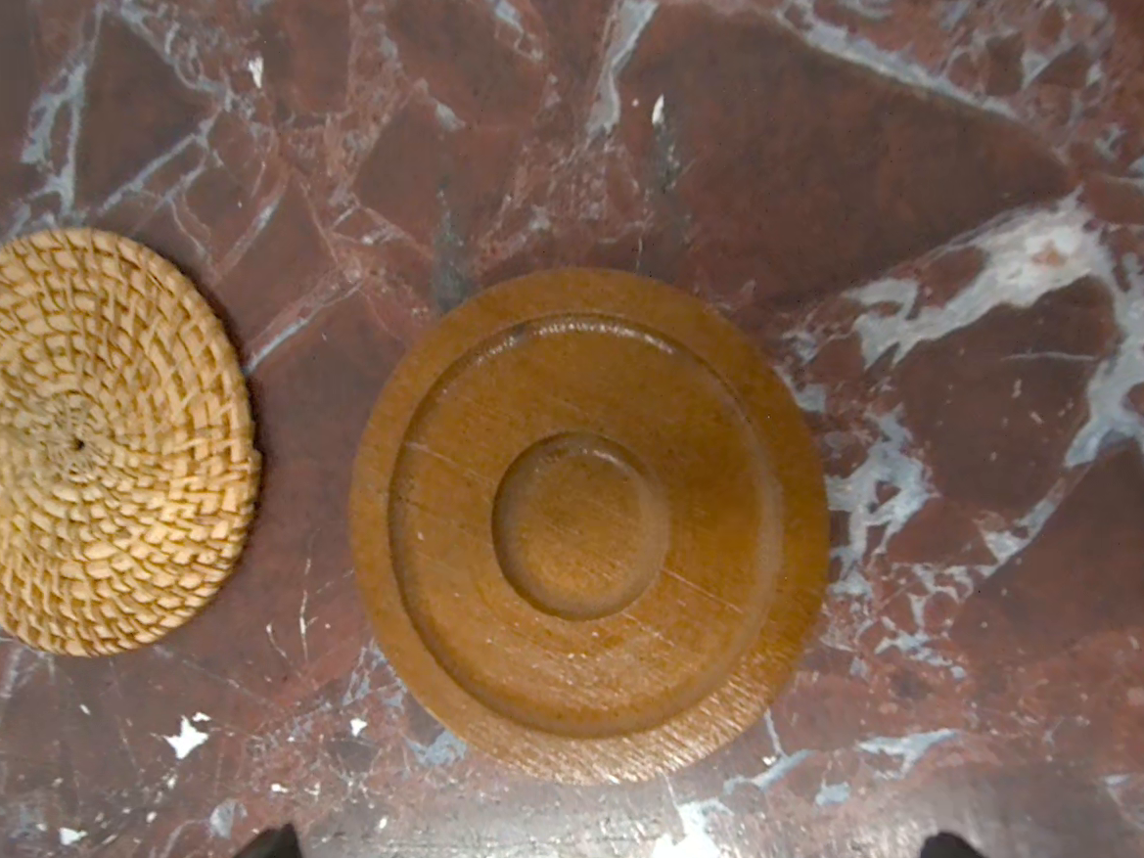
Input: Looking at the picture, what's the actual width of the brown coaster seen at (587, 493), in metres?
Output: about 0.107 metres
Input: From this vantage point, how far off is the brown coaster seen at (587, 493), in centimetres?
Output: about 15.1 centimetres
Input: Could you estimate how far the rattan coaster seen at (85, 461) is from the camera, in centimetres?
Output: about 17.7 centimetres
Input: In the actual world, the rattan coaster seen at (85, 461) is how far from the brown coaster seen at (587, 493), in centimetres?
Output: about 13.7 centimetres
